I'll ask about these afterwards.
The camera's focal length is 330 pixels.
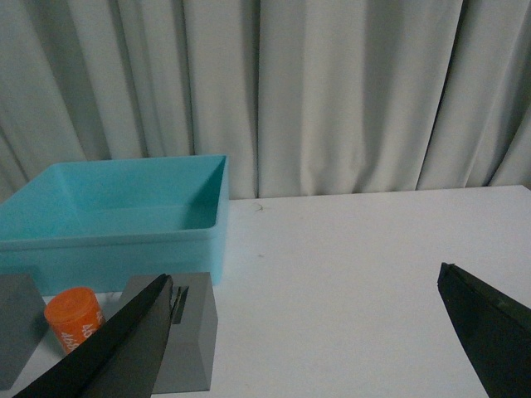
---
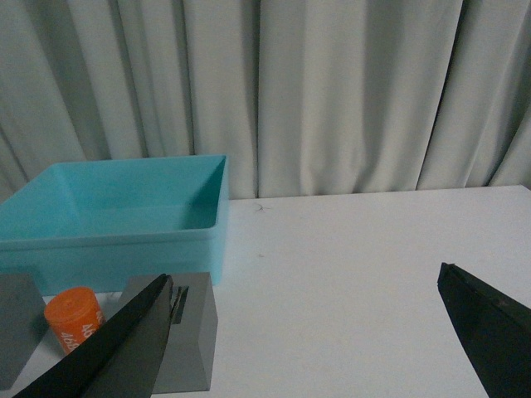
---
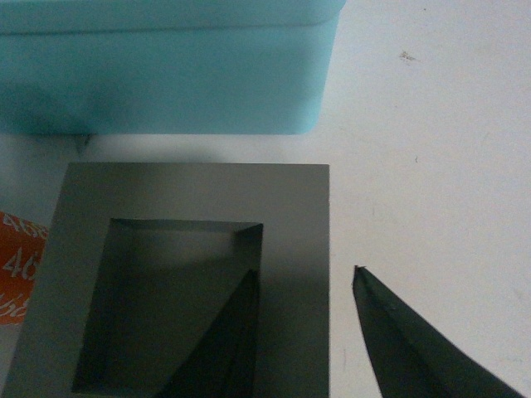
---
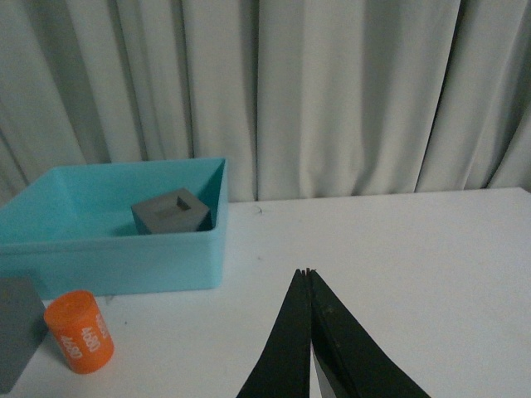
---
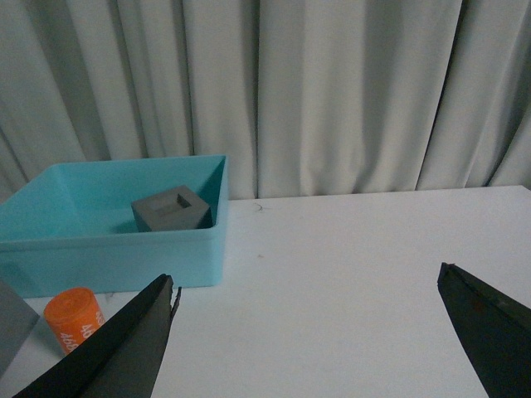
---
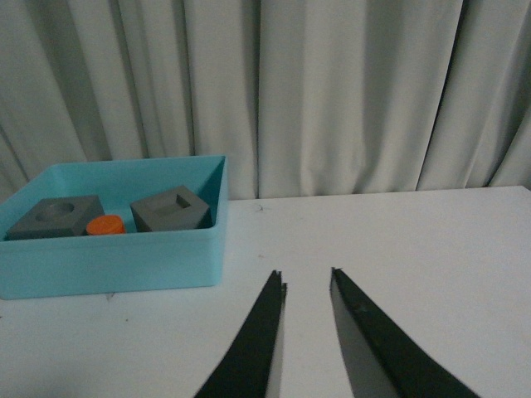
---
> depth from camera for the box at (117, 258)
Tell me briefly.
About 41.8 centimeters from the camera.
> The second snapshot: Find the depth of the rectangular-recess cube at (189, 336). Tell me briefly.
29.7 centimeters or so.
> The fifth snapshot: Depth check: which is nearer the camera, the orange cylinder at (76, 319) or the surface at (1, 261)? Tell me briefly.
It's the orange cylinder at (76, 319).
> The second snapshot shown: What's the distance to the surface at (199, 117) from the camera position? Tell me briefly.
Looks like 56.0 centimeters.
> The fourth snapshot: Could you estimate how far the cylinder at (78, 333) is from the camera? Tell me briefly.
32.9 centimeters or so.
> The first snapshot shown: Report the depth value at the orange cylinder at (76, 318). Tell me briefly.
The depth is 32.1 centimeters.
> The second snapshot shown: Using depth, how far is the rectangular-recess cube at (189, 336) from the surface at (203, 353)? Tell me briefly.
Close to 3.0 centimeters.
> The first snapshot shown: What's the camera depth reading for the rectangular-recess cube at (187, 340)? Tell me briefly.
Estimated at 29.3 centimeters.
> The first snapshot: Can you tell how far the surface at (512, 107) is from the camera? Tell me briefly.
Looks like 58.9 centimeters.
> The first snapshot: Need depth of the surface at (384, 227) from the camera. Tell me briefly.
Roughly 56.9 centimeters.
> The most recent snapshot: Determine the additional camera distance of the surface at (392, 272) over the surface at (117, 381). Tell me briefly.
The surface at (392, 272) sits 13.3 centimeters further back.
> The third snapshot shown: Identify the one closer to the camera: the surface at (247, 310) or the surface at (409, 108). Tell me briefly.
The surface at (247, 310) sits closer.
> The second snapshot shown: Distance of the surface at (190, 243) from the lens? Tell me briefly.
Roughly 41.1 centimeters.
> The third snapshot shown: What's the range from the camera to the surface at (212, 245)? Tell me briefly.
I'd estimate 10.8 centimeters.
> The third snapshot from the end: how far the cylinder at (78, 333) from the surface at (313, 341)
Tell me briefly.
They're about 33.1 centimeters apart.
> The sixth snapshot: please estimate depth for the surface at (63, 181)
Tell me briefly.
Maybe 59.4 centimeters.
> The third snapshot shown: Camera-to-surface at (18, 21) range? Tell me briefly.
About 12.7 centimeters.
